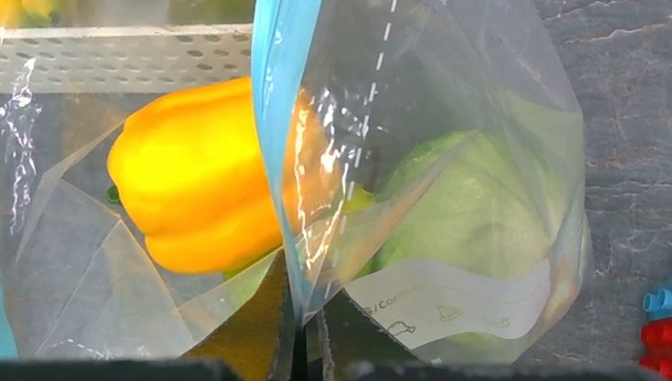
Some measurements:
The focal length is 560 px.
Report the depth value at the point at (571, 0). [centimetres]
34.4 centimetres from the camera.
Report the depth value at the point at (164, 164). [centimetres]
18.5 centimetres from the camera.
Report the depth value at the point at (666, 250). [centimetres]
29.4 centimetres from the camera.
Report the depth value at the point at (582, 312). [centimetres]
28.9 centimetres from the camera.
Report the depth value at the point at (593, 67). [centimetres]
32.9 centimetres from the camera.
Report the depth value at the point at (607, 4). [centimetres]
34.1 centimetres from the camera.
